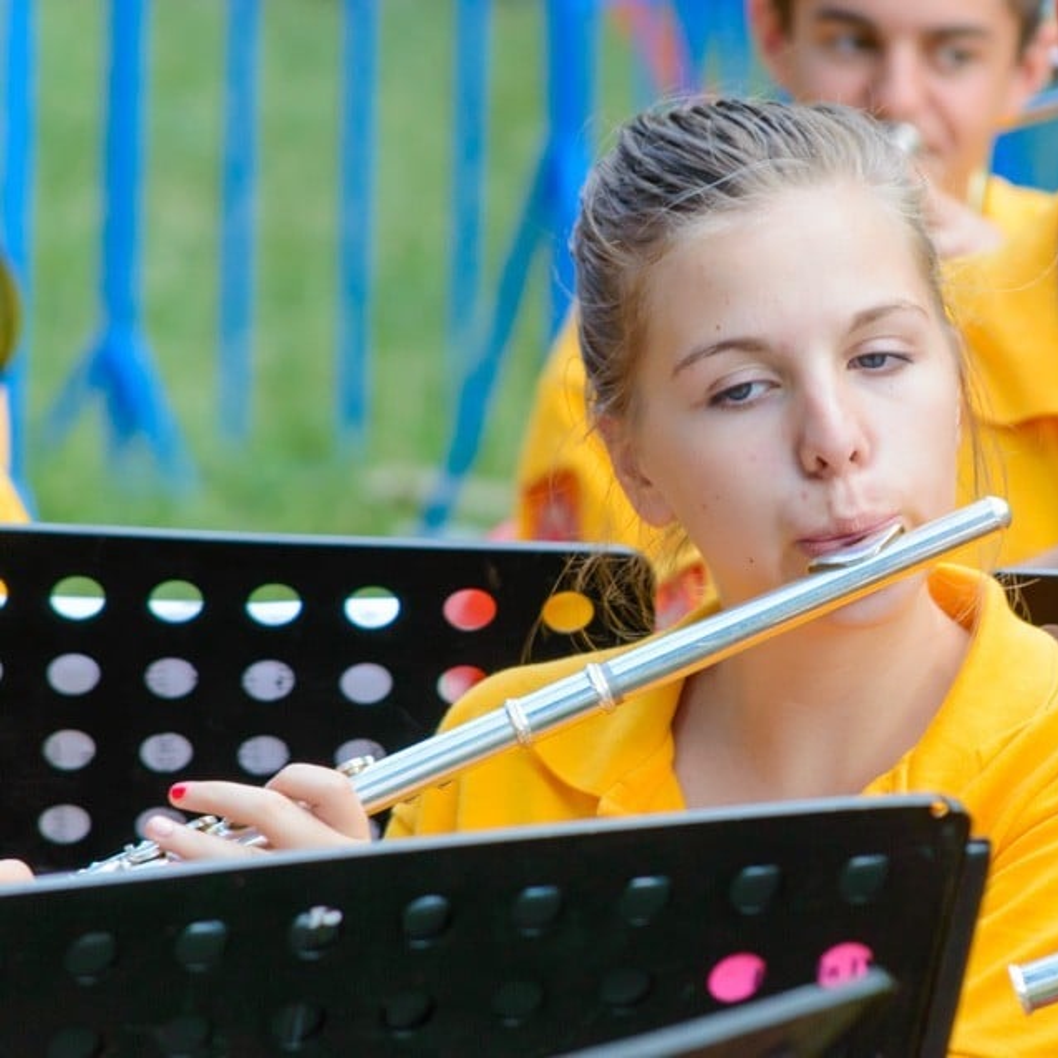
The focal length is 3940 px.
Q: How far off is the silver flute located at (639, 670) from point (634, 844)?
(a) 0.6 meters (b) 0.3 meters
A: (b) 0.3 meters
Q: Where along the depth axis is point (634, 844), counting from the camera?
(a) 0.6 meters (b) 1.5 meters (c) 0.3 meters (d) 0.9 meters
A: (b) 1.5 meters
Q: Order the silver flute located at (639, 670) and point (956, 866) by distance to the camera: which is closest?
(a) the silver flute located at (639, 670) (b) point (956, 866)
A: (b) point (956, 866)
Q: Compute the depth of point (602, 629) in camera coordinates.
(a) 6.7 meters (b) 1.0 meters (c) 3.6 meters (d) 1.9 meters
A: (d) 1.9 meters
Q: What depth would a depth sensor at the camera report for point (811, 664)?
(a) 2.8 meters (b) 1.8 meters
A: (b) 1.8 meters
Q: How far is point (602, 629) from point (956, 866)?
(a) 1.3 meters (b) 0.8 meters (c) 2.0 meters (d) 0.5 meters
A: (d) 0.5 meters
